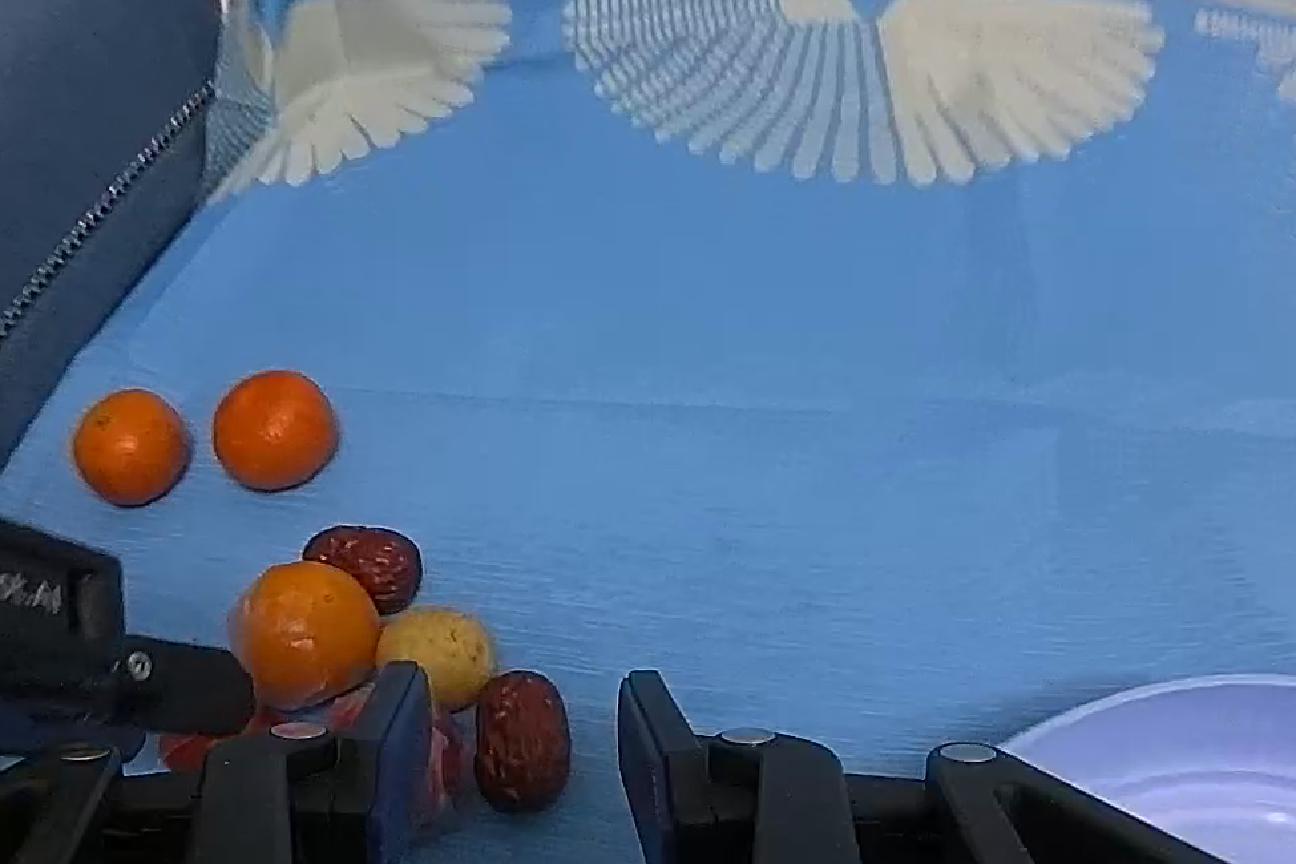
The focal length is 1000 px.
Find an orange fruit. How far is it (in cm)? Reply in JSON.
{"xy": [278, 427], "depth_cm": 29.1}
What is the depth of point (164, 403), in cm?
31.3
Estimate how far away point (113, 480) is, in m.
0.302
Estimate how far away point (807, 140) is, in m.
0.358
